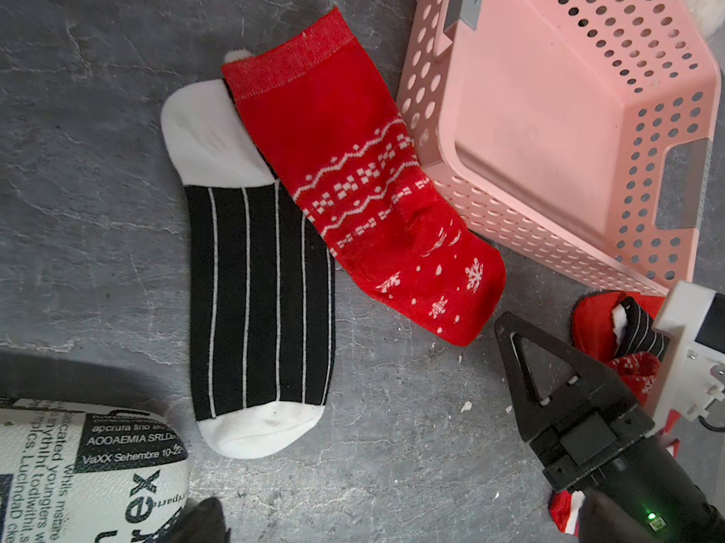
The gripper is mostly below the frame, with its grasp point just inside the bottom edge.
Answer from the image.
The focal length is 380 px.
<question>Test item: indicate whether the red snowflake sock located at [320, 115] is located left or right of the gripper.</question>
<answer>left</answer>
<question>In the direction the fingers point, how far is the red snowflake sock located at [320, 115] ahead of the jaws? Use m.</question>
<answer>0.164 metres</answer>
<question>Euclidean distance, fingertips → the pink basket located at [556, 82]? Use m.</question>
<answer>0.371 metres</answer>
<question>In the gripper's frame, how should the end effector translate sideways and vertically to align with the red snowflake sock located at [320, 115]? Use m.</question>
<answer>left by 0.045 metres / up by 0.083 metres</answer>
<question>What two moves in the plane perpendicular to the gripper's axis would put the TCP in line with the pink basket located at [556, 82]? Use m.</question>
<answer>right by 0.139 metres / up by 0.104 metres</answer>
